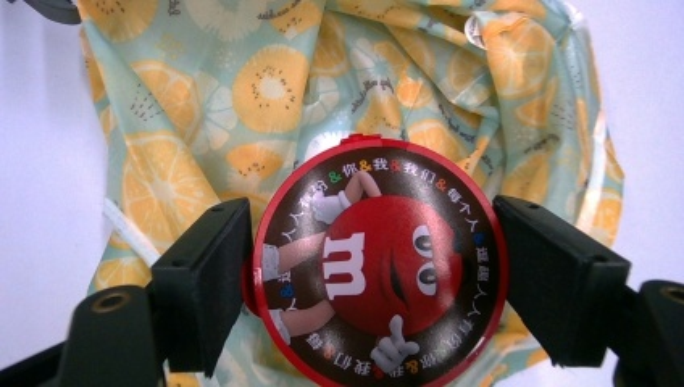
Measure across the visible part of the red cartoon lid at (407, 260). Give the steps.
Real size: about 6.2 cm
Edge pixels: (254, 260), (505, 260)
Apparent size = 505 - 254 = 251 px
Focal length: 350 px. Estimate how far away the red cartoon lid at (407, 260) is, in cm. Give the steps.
Distance = focal length * real size / apparent size = 350 * 6.2 / 251 = 8.6 cm
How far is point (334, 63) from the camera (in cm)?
20.3
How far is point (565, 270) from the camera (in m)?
0.069
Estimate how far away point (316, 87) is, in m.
0.199
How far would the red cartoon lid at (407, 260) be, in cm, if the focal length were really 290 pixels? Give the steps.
Distance = focal length * real size / apparent size = 290 * 6.2 / 251 = 7.2 cm
